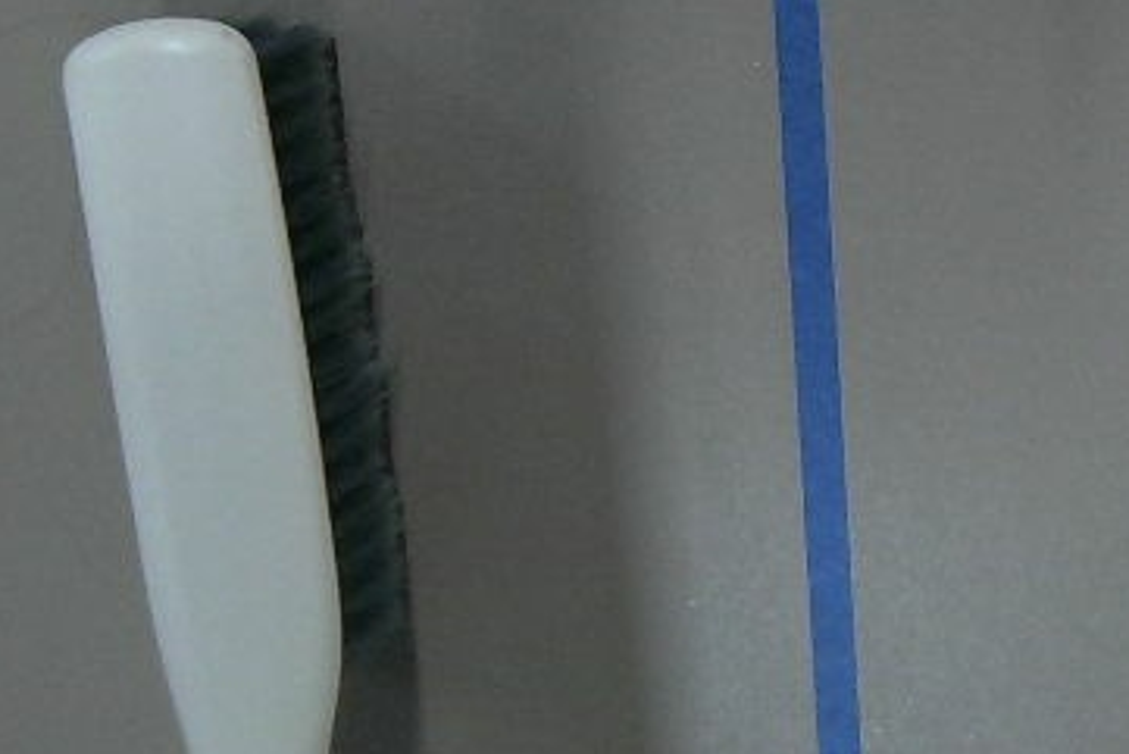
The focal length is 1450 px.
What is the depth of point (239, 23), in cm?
32.7
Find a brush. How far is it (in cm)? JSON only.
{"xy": [211, 126], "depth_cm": 28.4}
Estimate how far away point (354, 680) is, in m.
0.339
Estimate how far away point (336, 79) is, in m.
0.327
